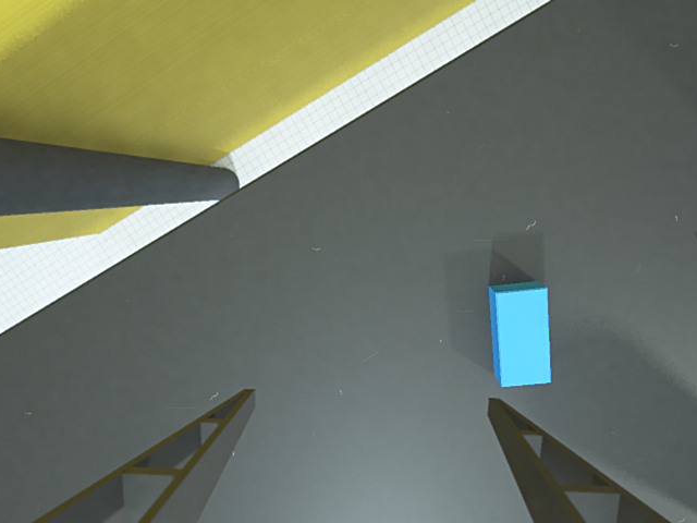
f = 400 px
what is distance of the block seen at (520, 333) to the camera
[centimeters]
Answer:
Close to 25.1 centimeters.
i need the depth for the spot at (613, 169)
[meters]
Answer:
Maybe 0.245 meters.
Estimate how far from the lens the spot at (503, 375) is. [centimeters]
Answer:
The camera is 25.6 centimeters from the spot at (503, 375).
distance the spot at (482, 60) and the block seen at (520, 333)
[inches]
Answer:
Around 6.7 inches.
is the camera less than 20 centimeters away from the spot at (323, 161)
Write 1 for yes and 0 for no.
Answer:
0
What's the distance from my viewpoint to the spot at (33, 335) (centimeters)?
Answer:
It's about 29.9 centimeters away.
